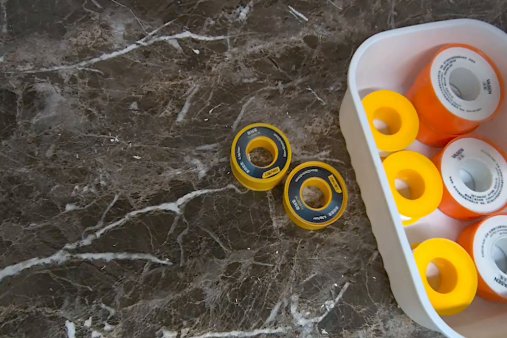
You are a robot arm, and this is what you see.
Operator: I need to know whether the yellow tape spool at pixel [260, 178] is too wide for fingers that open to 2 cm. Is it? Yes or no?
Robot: Yes.
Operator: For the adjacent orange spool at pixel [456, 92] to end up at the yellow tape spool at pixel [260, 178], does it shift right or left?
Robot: left
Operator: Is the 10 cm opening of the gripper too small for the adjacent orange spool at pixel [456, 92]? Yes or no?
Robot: No.
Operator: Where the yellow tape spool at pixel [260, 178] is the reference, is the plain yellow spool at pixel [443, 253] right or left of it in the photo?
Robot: right
